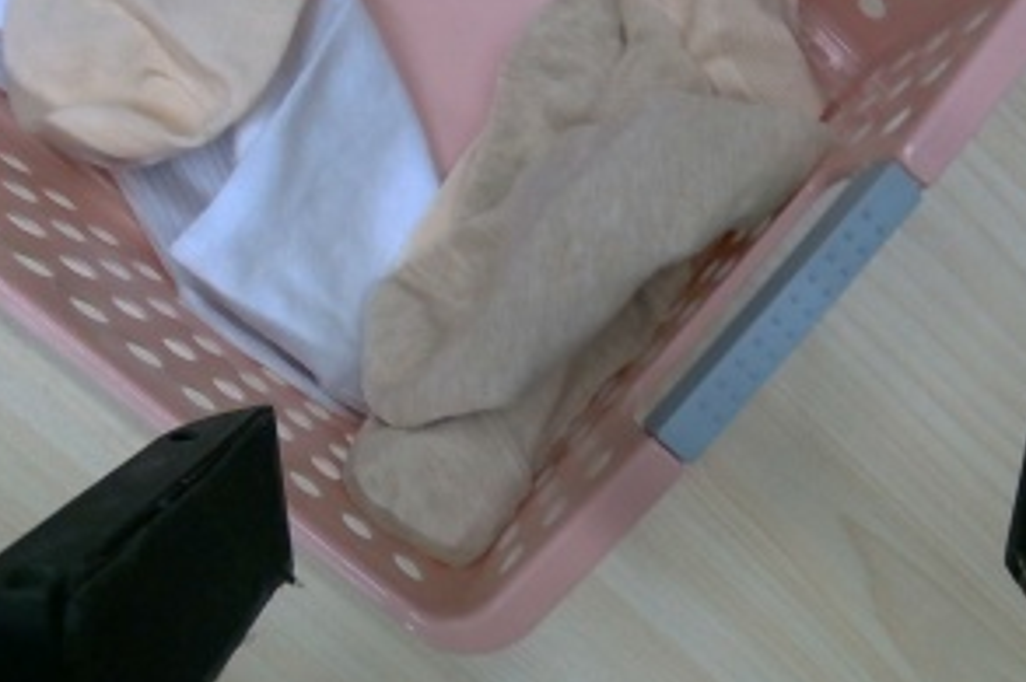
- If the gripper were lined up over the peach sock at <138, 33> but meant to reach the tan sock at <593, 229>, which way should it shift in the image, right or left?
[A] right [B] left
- A
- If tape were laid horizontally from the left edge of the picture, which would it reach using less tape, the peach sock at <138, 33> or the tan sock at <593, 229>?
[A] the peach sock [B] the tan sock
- A
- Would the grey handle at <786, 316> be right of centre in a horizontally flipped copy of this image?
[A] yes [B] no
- B
